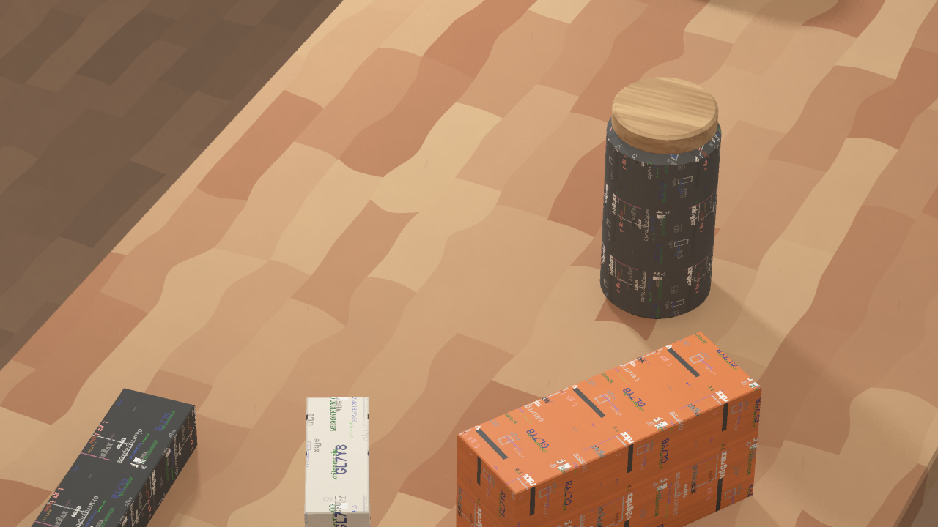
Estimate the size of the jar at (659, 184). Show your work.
Physical size ≈ 16.2 cm
Edge pixels: (650, 317), (667, 77)
Apparent size = √((667 - 650)² + (317 - 77)²) = 241 px
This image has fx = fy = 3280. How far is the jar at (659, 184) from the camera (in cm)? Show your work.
Depth = focal length · physical size / apparent size = 3280 · 16.2 / 241 = 220.5 cm
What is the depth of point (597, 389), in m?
1.99
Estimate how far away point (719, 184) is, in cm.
230.0
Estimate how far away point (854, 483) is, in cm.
205.8
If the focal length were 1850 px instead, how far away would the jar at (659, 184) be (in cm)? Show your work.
Depth = focal length · physical size / apparent size = 1850 · 16.2 / 241 = 124.4 cm
